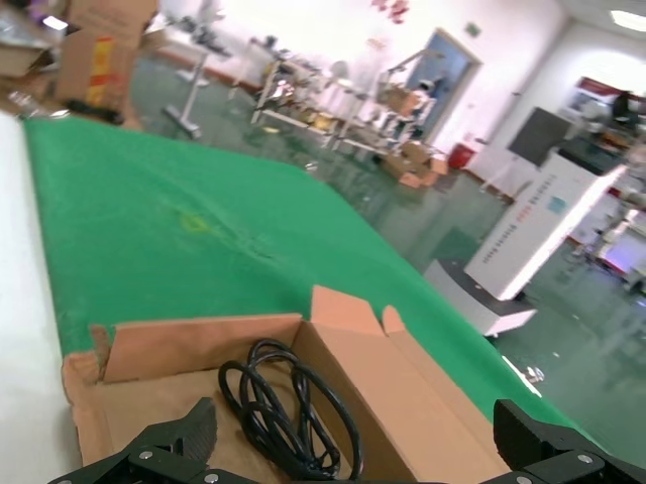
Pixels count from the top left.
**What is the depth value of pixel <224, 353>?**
35.1 cm

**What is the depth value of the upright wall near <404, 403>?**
39.7 cm

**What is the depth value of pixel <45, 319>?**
32.4 cm

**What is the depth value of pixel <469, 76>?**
587.3 cm

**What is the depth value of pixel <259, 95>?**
460.6 cm

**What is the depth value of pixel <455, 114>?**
614.2 cm

